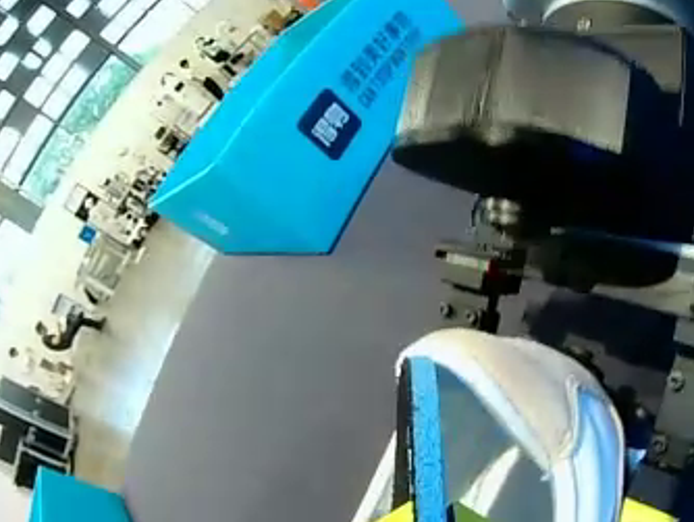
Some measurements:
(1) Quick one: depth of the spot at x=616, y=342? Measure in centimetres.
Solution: 18.3cm
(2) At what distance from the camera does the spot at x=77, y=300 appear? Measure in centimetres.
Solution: 617.6cm
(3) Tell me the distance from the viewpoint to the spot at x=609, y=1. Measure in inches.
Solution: 4.3in
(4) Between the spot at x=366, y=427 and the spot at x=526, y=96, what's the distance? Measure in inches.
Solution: 9.5in
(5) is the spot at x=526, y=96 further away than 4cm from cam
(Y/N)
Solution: Y
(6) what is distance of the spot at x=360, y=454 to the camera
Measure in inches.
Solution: 10.3in
